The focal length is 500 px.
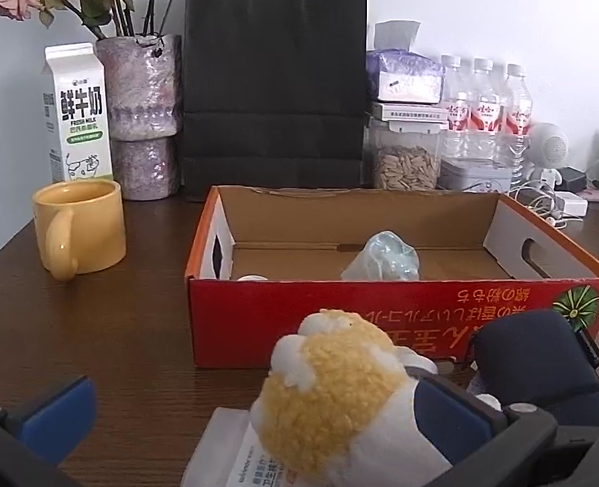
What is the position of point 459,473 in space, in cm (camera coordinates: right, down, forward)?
(2.7, 3.7, 7.3)

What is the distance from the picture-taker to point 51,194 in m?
0.49

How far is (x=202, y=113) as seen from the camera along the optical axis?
672 mm

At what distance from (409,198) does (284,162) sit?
22.7 centimetres

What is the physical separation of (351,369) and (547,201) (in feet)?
2.19

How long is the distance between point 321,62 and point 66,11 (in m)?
0.42

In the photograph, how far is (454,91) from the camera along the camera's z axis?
0.78m

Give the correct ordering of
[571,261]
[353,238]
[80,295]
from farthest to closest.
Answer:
[353,238] > [80,295] > [571,261]

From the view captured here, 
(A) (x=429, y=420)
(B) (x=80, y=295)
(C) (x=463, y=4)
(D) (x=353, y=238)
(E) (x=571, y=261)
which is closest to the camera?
(A) (x=429, y=420)

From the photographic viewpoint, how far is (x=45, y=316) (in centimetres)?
39.3

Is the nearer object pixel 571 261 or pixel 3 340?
pixel 3 340

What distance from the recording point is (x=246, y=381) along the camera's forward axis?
1.081 feet

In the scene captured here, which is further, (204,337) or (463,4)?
(463,4)

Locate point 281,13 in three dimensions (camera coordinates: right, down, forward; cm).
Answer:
(-2.0, -31.6, 63.7)

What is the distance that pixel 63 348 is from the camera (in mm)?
351

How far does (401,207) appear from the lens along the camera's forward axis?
1.775ft

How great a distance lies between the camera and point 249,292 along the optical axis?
0.31m

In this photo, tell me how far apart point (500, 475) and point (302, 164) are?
0.65 metres

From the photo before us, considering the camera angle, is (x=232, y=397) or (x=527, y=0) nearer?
(x=232, y=397)

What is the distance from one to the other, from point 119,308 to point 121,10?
42.9cm

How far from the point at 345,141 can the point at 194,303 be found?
0.44 metres

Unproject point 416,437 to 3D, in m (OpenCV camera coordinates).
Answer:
(0.043, 0.070, 0.169)

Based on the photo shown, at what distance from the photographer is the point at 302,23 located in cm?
64.2
